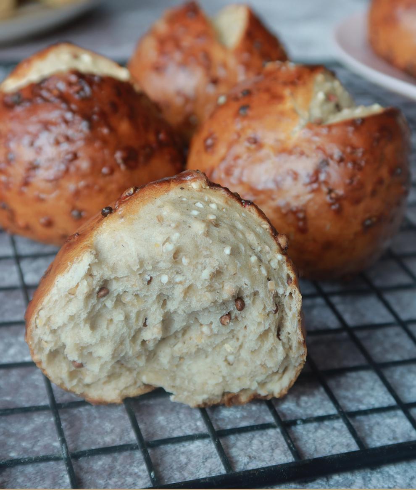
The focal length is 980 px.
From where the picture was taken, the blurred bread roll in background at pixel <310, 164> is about 34 centimetres away.
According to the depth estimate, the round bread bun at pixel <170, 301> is 30 centimetres from the camera.
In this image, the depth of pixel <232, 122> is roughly 35 centimetres.
